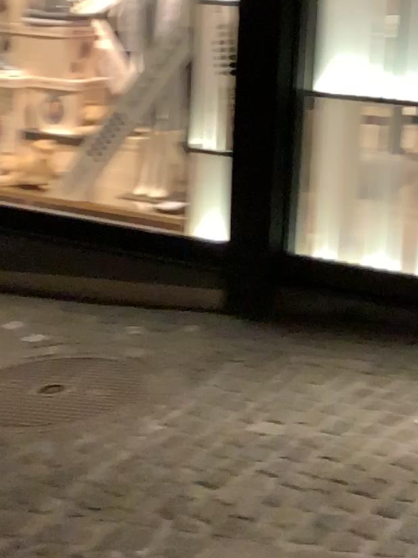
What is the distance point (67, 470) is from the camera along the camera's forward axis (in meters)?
3.34

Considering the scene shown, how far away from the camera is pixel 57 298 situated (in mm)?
5021

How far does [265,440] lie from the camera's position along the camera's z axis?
11.4 ft

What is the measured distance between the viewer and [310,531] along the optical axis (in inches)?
114

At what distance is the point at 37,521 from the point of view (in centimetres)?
302

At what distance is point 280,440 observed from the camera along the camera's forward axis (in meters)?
3.45

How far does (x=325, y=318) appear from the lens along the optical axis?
14.6 ft
